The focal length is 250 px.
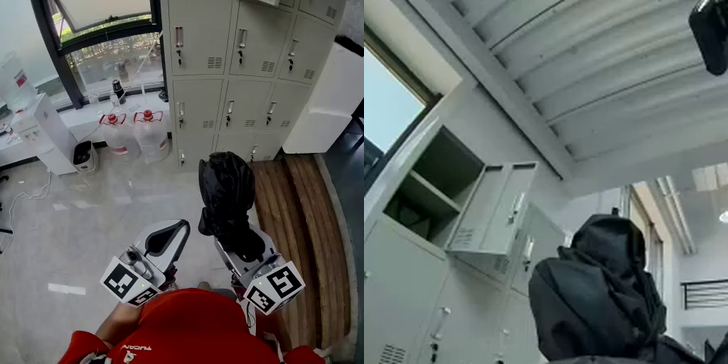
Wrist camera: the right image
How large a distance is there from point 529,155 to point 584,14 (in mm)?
1097

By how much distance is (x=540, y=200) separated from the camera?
2105 millimetres

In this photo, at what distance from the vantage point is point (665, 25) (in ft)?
4.61

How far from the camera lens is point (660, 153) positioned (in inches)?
72.66

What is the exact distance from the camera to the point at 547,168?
2.29 metres

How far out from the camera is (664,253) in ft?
18.96

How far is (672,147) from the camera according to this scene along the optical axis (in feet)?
5.92

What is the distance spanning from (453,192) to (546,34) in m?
1.21

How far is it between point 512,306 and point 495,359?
22.8 centimetres

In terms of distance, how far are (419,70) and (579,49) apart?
42.48 inches

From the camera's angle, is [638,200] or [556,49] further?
[638,200]

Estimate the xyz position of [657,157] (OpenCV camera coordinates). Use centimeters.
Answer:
(85.5, -22.0, 185.6)

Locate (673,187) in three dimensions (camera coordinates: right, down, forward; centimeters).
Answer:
(283.5, 2.9, 517.3)

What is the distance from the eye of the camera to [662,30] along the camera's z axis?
4.709 ft

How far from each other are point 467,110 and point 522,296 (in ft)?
4.10

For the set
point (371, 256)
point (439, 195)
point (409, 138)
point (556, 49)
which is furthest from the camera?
point (556, 49)

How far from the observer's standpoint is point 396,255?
0.70m

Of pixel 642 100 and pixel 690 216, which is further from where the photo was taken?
pixel 690 216

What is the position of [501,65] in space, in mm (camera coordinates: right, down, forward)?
(-344, -863, 1877)

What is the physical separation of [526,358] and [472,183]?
802 millimetres

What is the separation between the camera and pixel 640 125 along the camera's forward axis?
197.8 centimetres

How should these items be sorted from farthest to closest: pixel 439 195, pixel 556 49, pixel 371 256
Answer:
pixel 556 49, pixel 439 195, pixel 371 256
